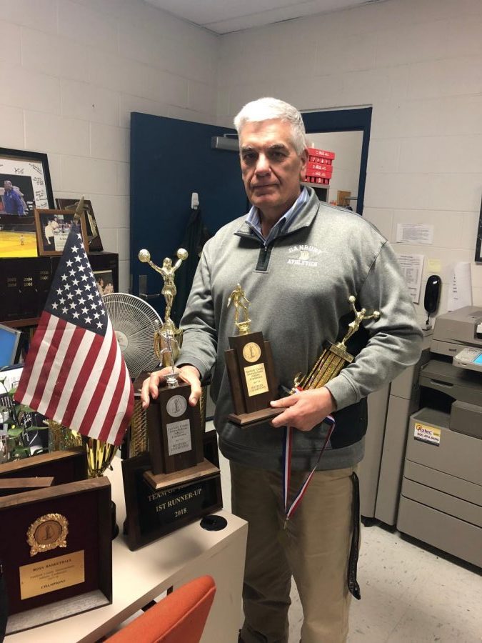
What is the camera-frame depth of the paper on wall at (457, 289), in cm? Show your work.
Edge pixels: (459, 262), (459, 309)
Real span across the view: about 24.4 cm
Span in pixels = 309 - 262 = 47 px
Focal length: about 500 px
Distance from the camera = focal length * real span / span in pixels = 500 * 24.4 / 47 = 259.6 cm
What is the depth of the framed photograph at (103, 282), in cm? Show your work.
Edge pixels: (102, 270), (106, 295)
Real span across the view: about 13.1 cm
Span in pixels = sqrt((106 - 102)^2 + (295 - 270)^2) = 25 px
Distance from the camera = focal length * real span / span in pixels = 500 * 13.1 / 25 = 262.0 cm
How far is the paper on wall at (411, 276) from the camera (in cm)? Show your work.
Edge pixels: (417, 254), (415, 304)
Real span across the view: about 27.7 cm
Span in pixels = sqrt((417 - 415)^2 + (304 - 254)^2) = 50 px
Distance from the camera = focal length * real span / span in pixels = 500 * 27.7 / 50 = 277.0 cm
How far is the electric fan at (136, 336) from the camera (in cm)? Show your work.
Edge pixels: (121, 292), (149, 372)
Real span across the view: about 26.0 cm
Span in pixels = sqrt((149 - 121)^2 + (372 - 292)^2) = 85 px
Distance from the camera = focal length * real span / span in pixels = 500 * 26.0 / 85 = 152.9 cm
